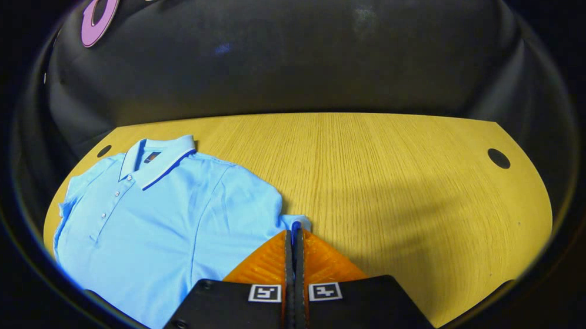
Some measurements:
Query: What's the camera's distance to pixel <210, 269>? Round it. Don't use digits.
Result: five inches
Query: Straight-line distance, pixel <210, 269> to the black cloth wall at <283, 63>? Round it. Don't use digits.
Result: twelve inches
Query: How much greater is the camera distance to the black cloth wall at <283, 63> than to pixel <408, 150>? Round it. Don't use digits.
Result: two inches
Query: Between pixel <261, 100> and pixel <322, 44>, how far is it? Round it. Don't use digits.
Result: six inches
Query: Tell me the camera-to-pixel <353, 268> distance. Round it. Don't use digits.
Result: three inches
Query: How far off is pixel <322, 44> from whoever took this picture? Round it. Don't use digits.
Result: nine inches
